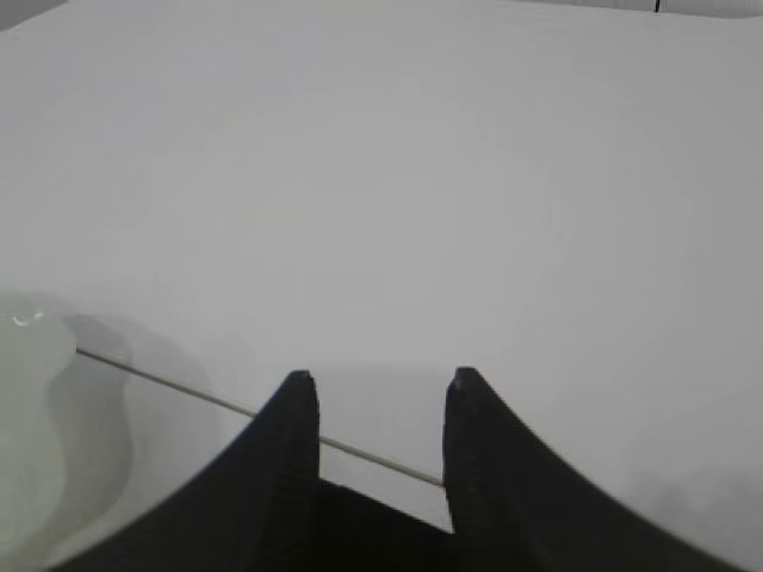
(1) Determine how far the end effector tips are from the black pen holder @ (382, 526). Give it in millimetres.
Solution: It measures 36 mm.
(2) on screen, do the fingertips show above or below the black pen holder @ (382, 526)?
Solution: The fingertips appear above the black pen holder @ (382, 526) in the photo.
